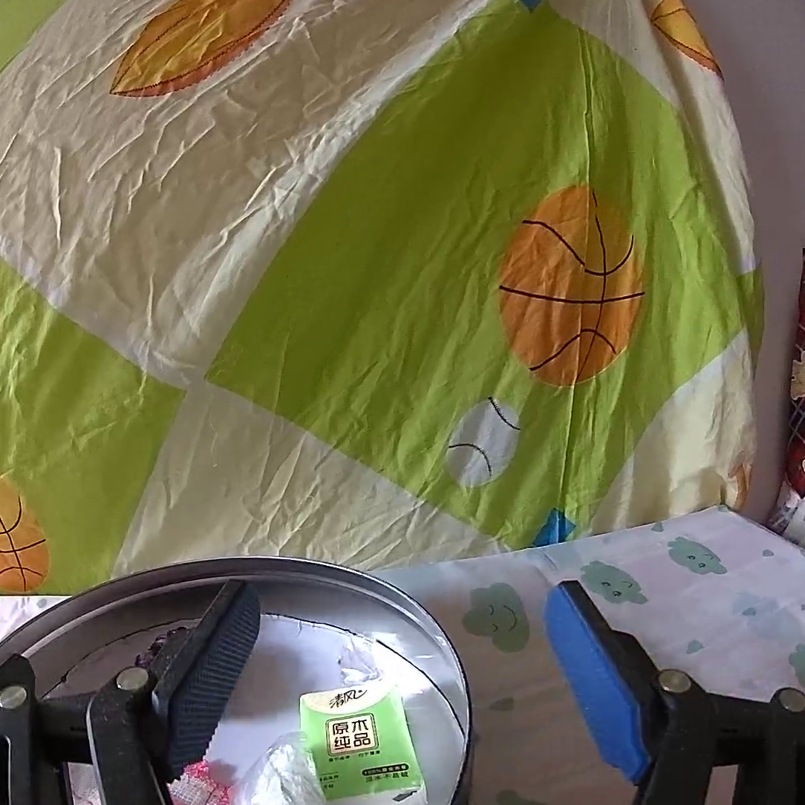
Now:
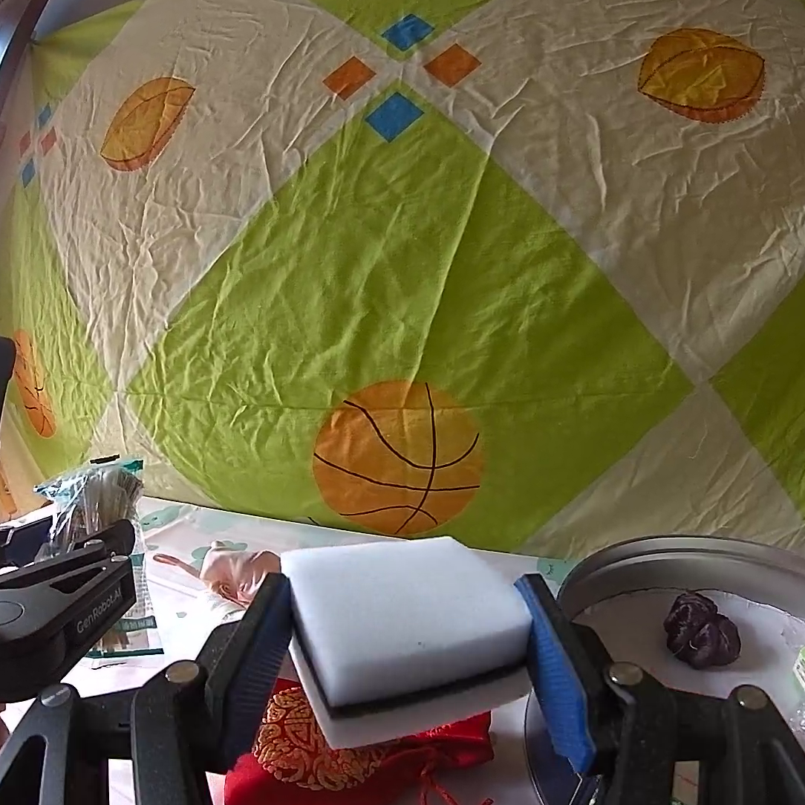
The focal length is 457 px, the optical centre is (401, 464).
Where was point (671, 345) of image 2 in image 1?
[141, 357]
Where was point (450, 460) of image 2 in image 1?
[12, 522]
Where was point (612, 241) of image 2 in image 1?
[66, 275]
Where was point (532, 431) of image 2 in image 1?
[53, 481]
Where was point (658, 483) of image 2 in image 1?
[196, 499]
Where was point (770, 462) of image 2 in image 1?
[336, 442]
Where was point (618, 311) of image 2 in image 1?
[82, 343]
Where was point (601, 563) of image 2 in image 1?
[73, 610]
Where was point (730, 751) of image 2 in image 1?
on the gripper
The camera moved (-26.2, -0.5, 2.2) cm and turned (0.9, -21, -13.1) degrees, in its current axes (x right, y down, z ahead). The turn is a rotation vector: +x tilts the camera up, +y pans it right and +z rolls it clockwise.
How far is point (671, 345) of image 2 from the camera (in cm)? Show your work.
In image 1: (141, 357)
Lens distortion: too large to triangulate
Estimated depth ~ 30.3 cm
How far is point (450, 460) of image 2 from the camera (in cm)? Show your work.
In image 1: (12, 522)
Lens distortion: too large to triangulate
Estimated depth ~ 37.8 cm
